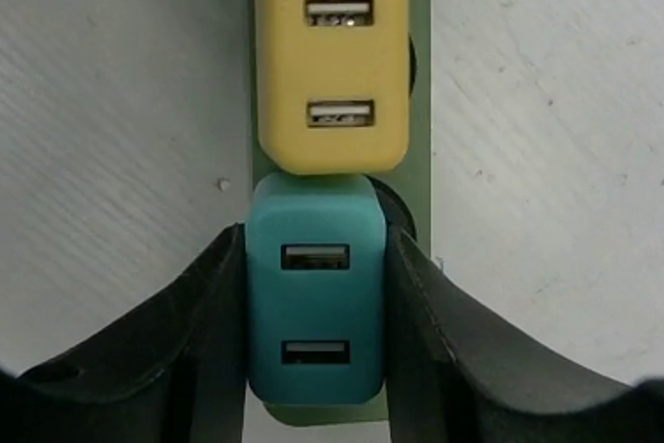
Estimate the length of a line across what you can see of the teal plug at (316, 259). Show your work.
Real span: about 4.1 cm
Endpoints: (316, 179), (316, 406)
Span in pixels = 406 - 179 = 227 px
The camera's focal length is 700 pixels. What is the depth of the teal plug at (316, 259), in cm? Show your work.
Depth = focal length * real span / span in pixels = 700 * 4.1 / 227 = 12.6 cm
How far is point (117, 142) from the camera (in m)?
0.192
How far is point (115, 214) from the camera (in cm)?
19.4
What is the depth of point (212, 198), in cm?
19.7
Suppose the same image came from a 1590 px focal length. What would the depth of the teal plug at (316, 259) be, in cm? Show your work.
Depth = focal length * real span / span in pixels = 1590 * 4.1 / 227 = 28.7 cm
